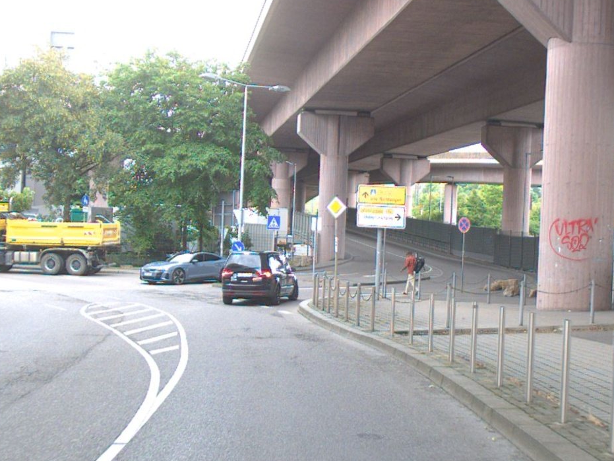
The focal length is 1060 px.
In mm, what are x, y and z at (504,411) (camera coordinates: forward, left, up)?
(10486, -1959, -1705)

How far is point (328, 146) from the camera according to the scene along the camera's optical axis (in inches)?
2976

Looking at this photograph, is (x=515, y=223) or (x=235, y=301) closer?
(x=235, y=301)

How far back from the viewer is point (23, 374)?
14.3 m

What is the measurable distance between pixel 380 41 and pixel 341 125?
90.0 ft

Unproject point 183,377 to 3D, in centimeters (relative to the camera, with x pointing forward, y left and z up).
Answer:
(1418, 164, -187)

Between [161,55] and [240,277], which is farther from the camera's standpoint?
[161,55]

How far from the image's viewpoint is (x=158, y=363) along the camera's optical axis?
16.0m

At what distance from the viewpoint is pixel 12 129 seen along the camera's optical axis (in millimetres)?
60442

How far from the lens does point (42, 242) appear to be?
5426cm

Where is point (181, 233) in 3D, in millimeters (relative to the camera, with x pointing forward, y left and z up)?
(72373, 8537, -180)

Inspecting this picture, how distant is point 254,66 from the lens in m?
75.0

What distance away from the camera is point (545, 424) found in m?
9.46

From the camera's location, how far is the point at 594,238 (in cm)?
2789

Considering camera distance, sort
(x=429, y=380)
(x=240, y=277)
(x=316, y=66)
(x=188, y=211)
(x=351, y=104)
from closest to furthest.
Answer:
(x=429, y=380) < (x=240, y=277) < (x=188, y=211) < (x=316, y=66) < (x=351, y=104)

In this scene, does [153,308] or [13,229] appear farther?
[13,229]

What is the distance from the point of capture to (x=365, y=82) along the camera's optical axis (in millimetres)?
61429

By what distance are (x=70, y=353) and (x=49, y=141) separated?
44.0 metres

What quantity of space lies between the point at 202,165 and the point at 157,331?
3738 centimetres

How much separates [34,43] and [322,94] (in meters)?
17.7

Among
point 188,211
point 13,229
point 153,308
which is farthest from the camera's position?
point 188,211

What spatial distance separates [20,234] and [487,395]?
45.9m

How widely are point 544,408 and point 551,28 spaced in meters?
19.5
